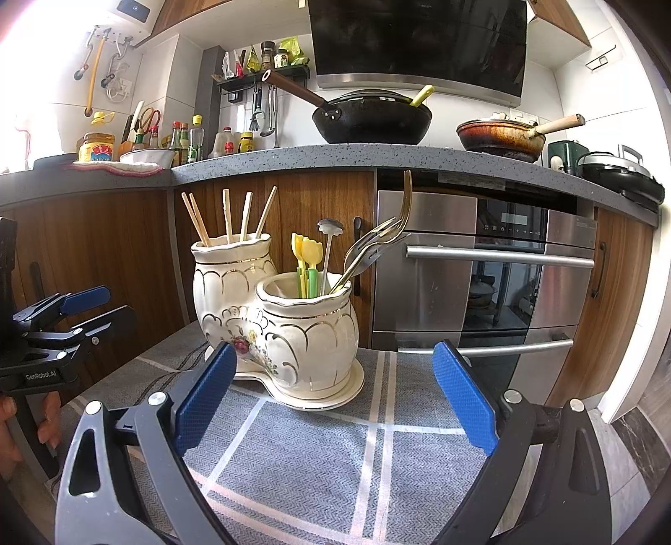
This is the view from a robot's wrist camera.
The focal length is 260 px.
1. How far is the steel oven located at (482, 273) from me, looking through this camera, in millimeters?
472 mm
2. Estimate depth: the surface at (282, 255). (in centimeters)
52.1 cm
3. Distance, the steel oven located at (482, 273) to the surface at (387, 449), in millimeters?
425 mm
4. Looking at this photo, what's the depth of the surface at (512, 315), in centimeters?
48.7 cm
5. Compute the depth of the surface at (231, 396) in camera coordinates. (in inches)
9.3 in
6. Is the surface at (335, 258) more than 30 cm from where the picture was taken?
Yes
